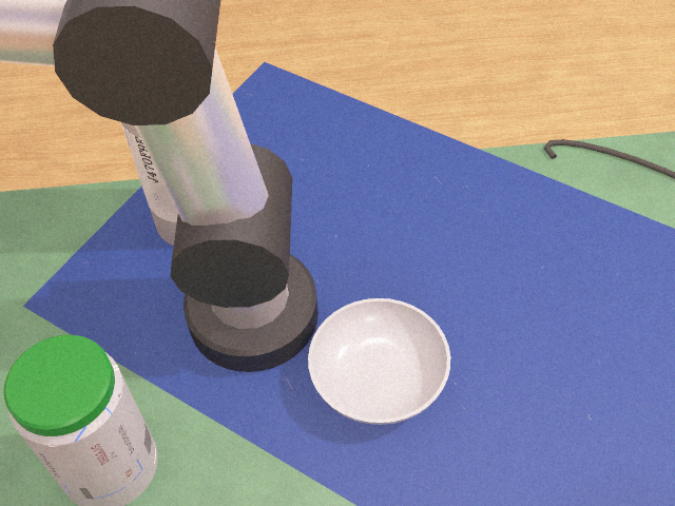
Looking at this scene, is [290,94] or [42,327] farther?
[290,94]

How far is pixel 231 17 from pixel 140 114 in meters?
1.72

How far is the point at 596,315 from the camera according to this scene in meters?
0.79

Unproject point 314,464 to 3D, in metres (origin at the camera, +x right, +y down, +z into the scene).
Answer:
(-0.018, 0.172, 0.712)

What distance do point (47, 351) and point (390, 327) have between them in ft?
0.98

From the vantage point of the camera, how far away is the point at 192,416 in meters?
0.74

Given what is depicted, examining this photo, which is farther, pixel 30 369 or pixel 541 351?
pixel 541 351

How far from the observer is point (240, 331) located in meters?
0.75

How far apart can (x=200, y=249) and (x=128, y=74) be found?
0.553ft

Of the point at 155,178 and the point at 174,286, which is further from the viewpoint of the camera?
the point at 174,286

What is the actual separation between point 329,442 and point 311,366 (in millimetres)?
64

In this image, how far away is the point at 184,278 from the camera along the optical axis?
666 mm

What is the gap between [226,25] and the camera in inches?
84.60

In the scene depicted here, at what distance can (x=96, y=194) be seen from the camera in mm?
898

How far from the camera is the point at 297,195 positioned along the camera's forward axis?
2.904 ft

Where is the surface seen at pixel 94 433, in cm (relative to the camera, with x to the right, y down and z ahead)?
(-16.6, 12.4, 59.8)

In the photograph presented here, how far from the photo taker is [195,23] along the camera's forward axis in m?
0.49
